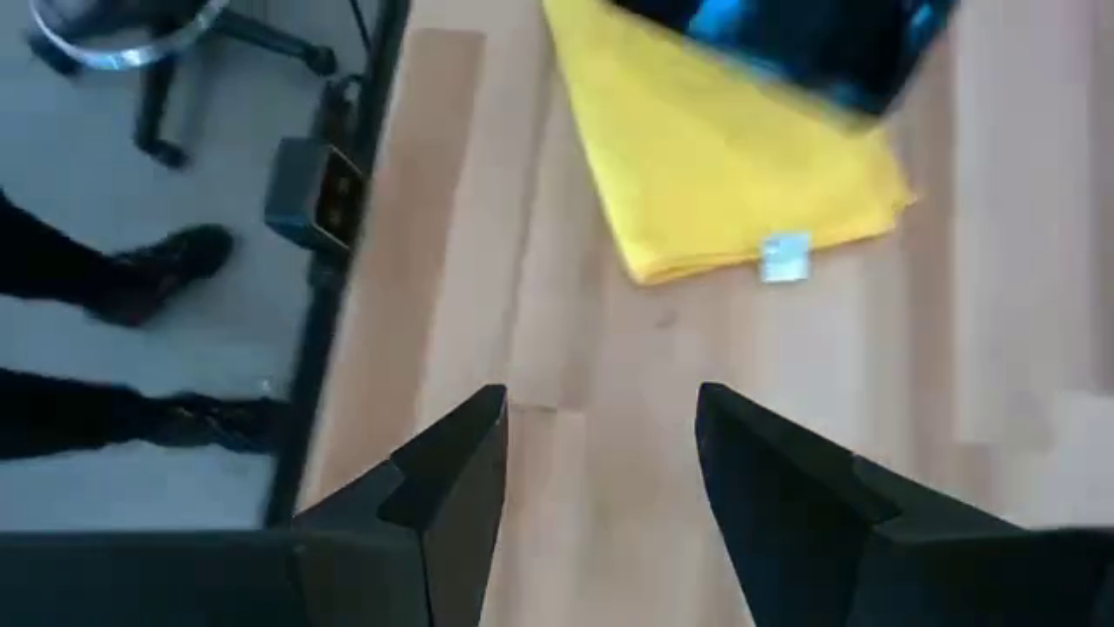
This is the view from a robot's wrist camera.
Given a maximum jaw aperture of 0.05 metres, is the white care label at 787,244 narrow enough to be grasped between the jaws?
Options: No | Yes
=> Yes
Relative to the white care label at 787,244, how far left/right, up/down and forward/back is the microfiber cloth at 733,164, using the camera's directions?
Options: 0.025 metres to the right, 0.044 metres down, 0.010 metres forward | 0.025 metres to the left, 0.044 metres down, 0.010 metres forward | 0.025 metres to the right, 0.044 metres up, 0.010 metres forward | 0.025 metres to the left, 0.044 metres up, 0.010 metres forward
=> 0.025 metres to the left, 0.044 metres up, 0.010 metres forward
